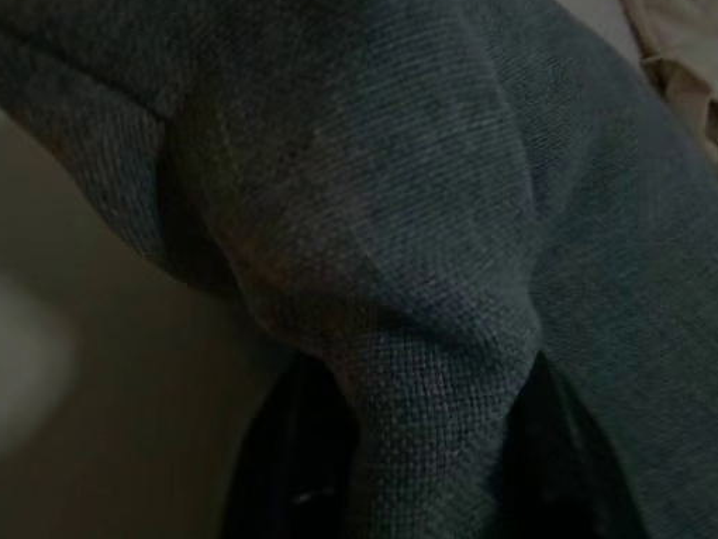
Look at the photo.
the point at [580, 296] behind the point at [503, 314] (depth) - 1.6 inches.
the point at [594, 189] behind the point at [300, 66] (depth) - 1.9 inches.
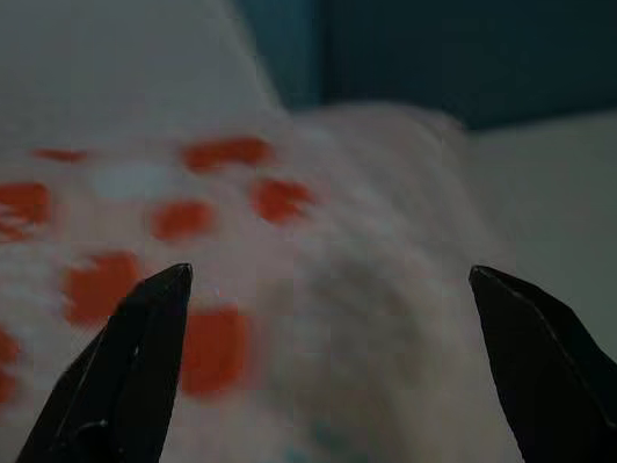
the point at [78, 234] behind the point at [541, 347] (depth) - 10.4 inches.
